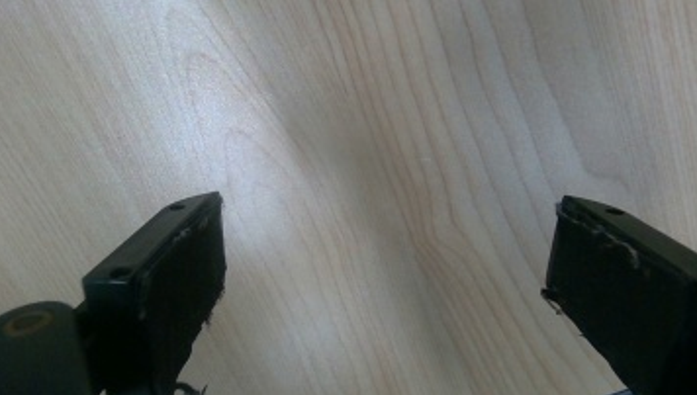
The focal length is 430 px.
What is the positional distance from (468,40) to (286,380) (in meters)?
0.154

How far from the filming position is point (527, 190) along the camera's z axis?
0.541 feet

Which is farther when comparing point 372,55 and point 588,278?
point 372,55

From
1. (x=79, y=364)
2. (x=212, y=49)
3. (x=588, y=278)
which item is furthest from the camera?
(x=212, y=49)

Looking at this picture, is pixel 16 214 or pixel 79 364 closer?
pixel 79 364

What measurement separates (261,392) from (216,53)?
14.0 cm

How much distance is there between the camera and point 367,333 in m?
0.178

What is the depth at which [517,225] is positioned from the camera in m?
0.168

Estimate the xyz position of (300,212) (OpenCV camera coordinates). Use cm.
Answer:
(-1.8, 0.6, 16.4)

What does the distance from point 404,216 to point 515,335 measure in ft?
0.240

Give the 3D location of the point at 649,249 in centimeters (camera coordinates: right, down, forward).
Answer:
(5.0, 0.9, 7.1)

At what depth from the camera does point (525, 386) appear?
0.616ft

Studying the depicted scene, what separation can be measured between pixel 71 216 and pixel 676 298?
0.601 ft

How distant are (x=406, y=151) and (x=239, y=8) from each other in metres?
0.077

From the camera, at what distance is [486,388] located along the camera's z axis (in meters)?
0.187

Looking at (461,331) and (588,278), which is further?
(461,331)

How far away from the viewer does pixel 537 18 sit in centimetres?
14.9

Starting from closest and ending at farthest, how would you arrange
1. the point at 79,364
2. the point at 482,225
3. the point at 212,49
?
1. the point at 79,364
2. the point at 212,49
3. the point at 482,225

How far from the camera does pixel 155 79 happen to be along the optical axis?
15.0 cm

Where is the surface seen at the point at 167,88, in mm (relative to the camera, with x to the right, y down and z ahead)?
(-64, -39, 150)

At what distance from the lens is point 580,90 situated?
0.155 meters

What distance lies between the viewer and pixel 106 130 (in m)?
0.153

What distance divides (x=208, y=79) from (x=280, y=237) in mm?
64
